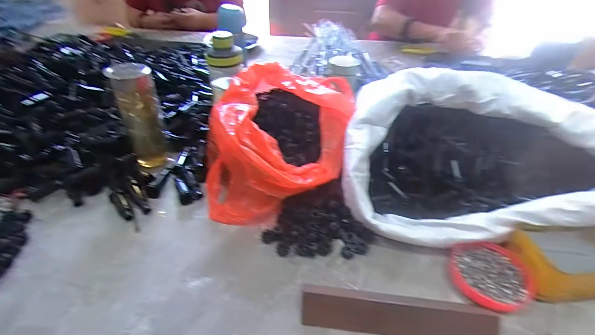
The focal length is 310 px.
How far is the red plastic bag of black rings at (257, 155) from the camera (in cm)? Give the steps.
Edges: (265, 63), (265, 223)
Real size ≈ 27.7 cm
Size in the image = 223 - 63 = 160 px
Distance from the camera = focal length · real size / size in the image = 310 · 27.7 / 160 = 53.7 cm
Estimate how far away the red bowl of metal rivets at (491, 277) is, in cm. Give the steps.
Edges: (449, 255), (534, 297)
Real size ≈ 11.9 cm
Size in the image = √((534 - 449)² + (297 - 255)²) = 95 px
Distance from the camera = focal length · real size / size in the image = 310 · 11.9 / 95 = 38.8 cm
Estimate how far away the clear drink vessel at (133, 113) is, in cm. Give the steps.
Edges: (122, 63), (163, 166)
Real size ≈ 18.2 cm
Size in the image = √((163 - 122)² + (166 - 63)²) = 111 px
Distance from the camera = focal length · real size / size in the image = 310 · 18.2 / 111 = 50.8 cm
